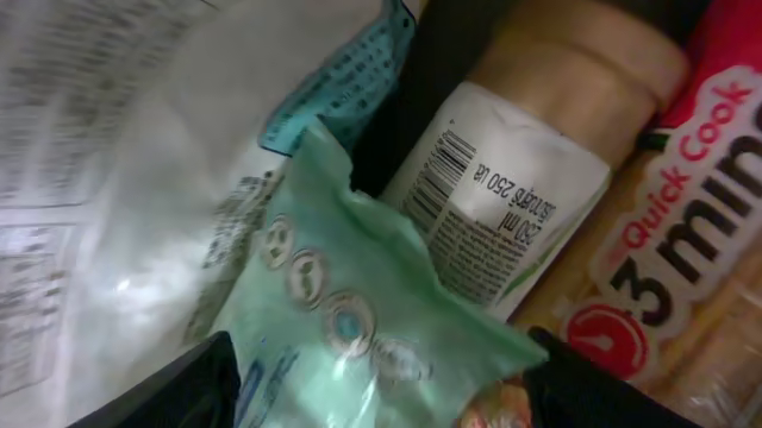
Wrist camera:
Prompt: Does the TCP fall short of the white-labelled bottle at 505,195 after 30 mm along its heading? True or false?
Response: False

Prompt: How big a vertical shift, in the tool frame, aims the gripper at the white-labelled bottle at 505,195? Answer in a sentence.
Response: I'd say 35 mm up.

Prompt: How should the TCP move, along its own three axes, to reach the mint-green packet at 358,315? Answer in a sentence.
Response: The move is 5 mm left, 12 mm up and 0 mm back.

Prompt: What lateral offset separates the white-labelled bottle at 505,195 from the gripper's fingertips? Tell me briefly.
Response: About 31 mm right.

